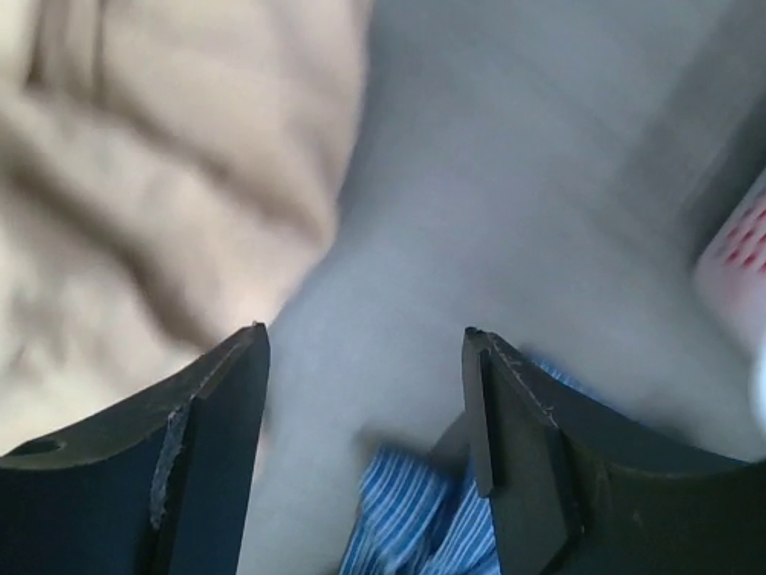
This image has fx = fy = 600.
In the photo, the tan t-shirt near <86, 138> is found to the left of the gripper.
Along the gripper's pointing direction, the tan t-shirt near <86, 138> lies ahead of the fingertips by 8.9 cm.
